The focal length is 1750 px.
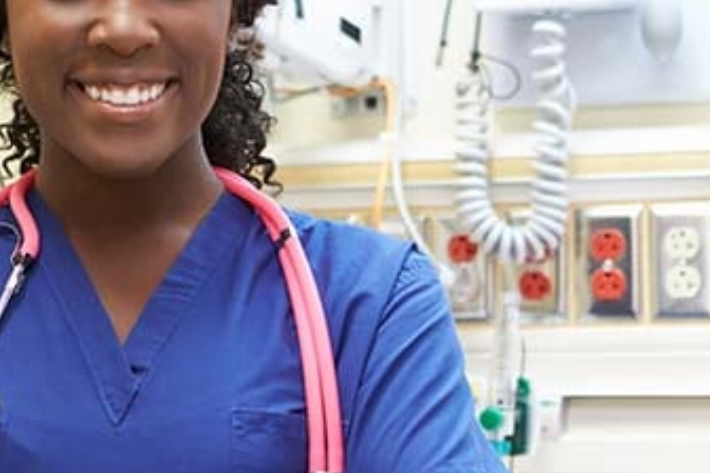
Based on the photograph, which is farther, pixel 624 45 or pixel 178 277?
pixel 624 45

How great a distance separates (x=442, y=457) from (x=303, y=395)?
105mm

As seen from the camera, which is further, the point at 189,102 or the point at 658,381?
the point at 658,381

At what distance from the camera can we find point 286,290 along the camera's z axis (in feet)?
4.14

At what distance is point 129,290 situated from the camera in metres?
1.26

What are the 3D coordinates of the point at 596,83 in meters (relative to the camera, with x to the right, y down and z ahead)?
(0.33, -0.21, 2.34)

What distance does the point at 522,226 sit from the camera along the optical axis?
2.24 meters

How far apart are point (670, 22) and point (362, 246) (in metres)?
1.06

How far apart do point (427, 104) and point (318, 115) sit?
0.16 meters

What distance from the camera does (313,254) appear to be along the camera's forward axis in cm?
130

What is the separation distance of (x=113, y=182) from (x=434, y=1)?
1242mm

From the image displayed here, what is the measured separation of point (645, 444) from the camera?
2.21 metres

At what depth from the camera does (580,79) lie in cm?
235

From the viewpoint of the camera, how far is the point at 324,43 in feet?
7.16

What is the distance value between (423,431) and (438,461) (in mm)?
26

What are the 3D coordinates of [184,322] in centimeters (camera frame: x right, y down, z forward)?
(-12, 6, 124)

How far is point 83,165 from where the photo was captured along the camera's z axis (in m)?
1.28

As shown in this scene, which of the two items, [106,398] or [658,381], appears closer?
[106,398]

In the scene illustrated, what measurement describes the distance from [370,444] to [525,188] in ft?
3.69

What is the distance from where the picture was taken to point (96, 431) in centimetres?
117

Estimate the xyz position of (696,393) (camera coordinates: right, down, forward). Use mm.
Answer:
(429, 198, 2190)
